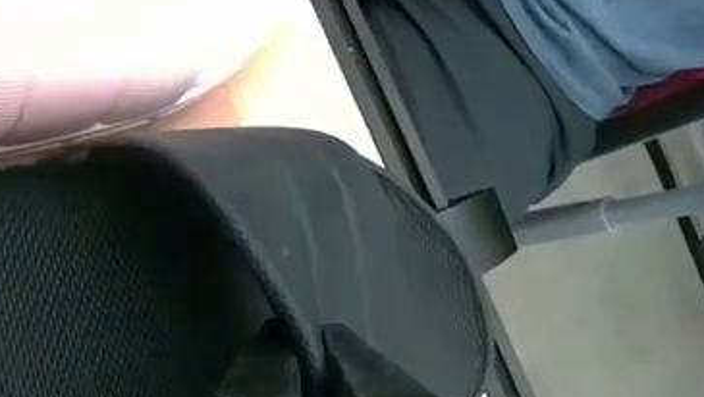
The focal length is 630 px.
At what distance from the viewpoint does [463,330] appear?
0.157 m

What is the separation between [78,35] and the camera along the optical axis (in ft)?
0.408

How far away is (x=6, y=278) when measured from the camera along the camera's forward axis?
0.353ft

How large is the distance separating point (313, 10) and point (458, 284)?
0.352 feet

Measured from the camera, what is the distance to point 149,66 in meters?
0.144

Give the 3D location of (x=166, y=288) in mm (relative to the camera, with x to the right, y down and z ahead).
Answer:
(-38, 18, 123)

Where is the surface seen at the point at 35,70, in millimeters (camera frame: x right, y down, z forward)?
(-62, -26, 117)

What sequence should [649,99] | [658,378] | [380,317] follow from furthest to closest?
[658,378], [649,99], [380,317]

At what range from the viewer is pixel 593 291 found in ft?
5.331

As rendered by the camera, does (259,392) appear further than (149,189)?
No

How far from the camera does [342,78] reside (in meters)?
0.214

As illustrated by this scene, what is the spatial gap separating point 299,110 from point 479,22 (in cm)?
40.1

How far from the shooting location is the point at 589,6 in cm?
55.8

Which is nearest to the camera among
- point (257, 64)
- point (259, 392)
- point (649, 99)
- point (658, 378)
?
point (259, 392)

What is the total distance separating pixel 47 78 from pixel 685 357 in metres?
1.971

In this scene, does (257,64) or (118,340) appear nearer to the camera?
(118,340)

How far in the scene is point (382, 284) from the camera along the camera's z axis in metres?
0.139

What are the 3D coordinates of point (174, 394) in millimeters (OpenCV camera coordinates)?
(-36, 40, 123)

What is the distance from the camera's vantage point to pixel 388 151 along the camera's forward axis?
0.219 metres

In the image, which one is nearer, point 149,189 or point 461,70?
point 149,189

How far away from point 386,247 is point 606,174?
1603 mm

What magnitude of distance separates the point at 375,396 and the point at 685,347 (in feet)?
6.477

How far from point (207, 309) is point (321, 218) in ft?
0.099
